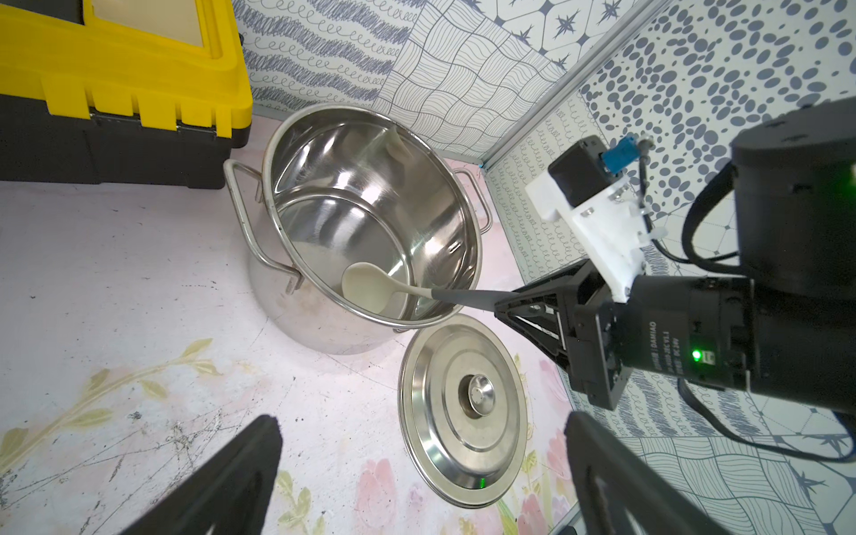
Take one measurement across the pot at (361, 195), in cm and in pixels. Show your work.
Physical size: about 24.7 cm
Opposite edges: (316, 105), (402, 331)
Size in pixels = sqrt((402 - 316)^2 + (331 - 105)^2) = 242 px
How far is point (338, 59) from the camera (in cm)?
48.4
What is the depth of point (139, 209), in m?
0.345
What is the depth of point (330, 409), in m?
0.373
